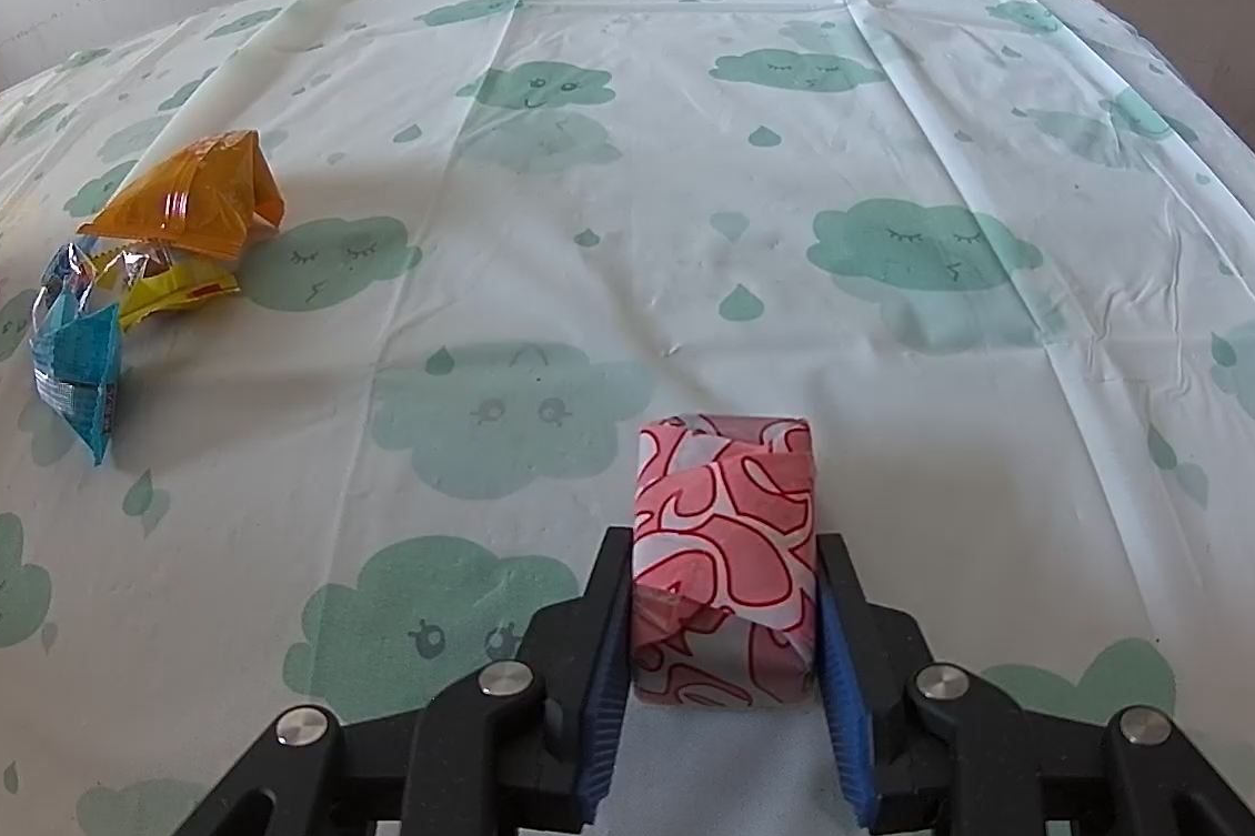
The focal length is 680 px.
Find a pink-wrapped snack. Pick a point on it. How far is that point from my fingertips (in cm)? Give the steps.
Where the fingertips would meet: pixel (723, 559), depth ≈ 12.9 cm
Pink-wrapped snack: pixel (722, 503), depth ≈ 10.9 cm
Ahead = object depth − fingertip depth = 10.9 − 12.9 = -2.0 cm
Right of the fingertips ≈ 0.0 cm
Down from the fingertips ≈ -1.5 cm
Distance = √(ahead² + right² + down²) = √((-2.0)² + 0.0² + (-1.5)²) = 2.5 cm
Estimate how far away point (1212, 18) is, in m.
0.955
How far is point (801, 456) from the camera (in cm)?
11.5
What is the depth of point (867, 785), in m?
0.066
